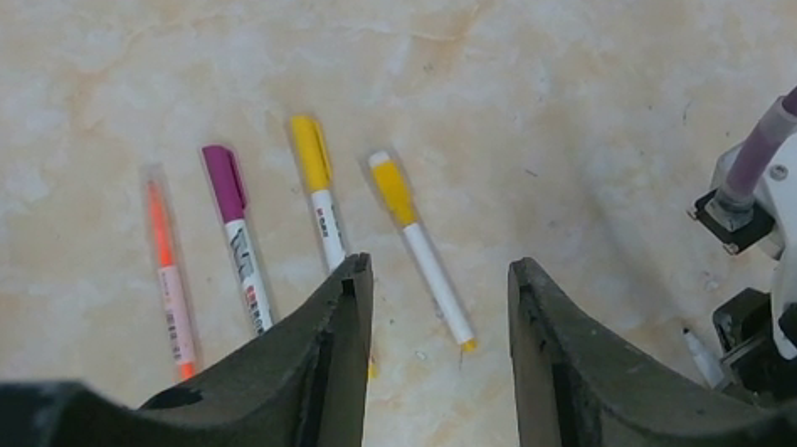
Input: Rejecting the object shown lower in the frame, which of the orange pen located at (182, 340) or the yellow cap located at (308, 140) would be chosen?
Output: the yellow cap
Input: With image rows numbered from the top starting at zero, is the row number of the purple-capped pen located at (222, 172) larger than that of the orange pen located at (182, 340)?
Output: no
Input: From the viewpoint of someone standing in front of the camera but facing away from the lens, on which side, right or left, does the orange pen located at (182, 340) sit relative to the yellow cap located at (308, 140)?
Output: left
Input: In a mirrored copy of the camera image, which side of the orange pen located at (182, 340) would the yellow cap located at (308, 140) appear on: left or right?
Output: left
